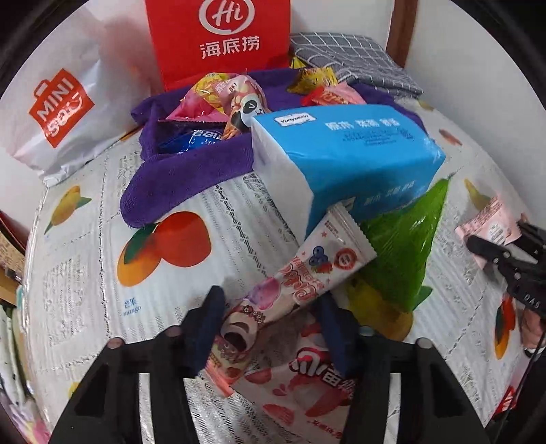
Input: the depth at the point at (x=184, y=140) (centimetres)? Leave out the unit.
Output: 16.3
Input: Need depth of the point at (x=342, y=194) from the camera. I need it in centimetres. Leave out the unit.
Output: 10.9
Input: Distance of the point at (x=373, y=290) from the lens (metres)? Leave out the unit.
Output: 0.125
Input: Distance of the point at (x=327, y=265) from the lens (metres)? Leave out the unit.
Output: 0.099
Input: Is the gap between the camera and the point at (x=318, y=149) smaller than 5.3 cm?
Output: no
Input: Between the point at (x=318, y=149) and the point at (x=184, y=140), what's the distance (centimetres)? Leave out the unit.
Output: 12.3
